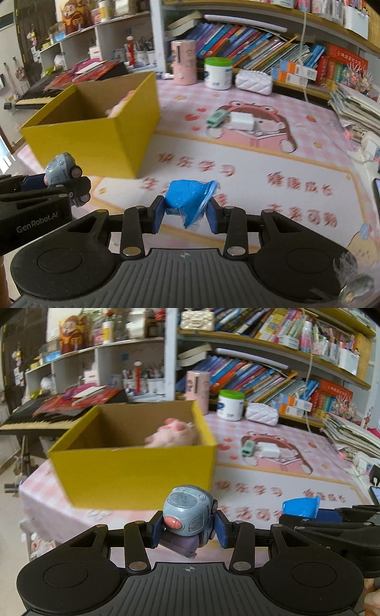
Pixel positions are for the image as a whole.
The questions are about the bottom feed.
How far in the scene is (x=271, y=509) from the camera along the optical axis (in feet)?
0.964

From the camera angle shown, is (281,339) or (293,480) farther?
(281,339)

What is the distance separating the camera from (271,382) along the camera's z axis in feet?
2.113

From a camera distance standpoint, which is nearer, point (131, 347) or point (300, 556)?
point (300, 556)

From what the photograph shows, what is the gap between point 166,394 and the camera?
68.3 cm

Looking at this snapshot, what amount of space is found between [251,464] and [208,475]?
0.651 ft

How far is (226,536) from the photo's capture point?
10.2 cm

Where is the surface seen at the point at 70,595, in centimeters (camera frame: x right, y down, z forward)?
(-3.9, 4.0, 3.7)

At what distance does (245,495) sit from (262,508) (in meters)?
0.043

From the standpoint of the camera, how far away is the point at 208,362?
65.5 centimetres

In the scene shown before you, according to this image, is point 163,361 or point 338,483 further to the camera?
point 163,361

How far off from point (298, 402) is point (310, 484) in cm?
44.7

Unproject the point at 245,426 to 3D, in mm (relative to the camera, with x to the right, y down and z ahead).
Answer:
(190, -159, 590)

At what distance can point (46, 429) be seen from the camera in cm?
53.0

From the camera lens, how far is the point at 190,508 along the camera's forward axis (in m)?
0.129

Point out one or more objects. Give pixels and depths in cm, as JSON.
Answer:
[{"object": "white charger", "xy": [267, 451], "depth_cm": 41.9}, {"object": "pink plush toy", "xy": [173, 437], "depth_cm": 35.5}, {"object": "toy car", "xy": [187, 512], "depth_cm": 12.7}, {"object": "yellow box", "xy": [133, 479], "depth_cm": 23.5}, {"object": "pink tumbler", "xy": [197, 391], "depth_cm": 57.6}, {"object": "green lid", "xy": [232, 395], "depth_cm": 56.0}]

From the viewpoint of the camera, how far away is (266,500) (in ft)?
1.022

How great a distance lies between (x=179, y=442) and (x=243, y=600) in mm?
333
